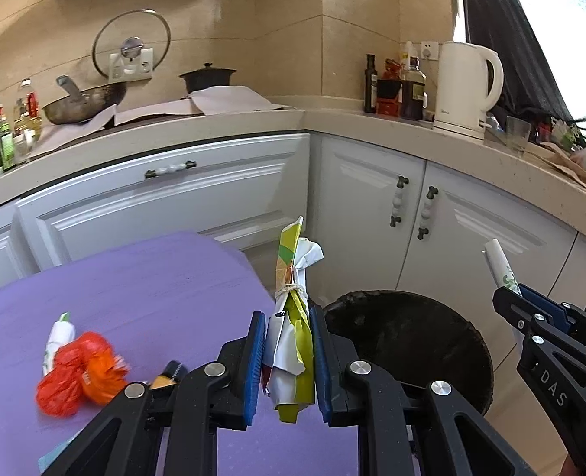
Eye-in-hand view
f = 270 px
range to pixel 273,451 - 139 millimeters
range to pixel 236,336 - 233 millimeters
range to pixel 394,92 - 829 millimeters
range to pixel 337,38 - 720 millimeters
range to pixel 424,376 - 362 millimeters
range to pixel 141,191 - 512 millimeters
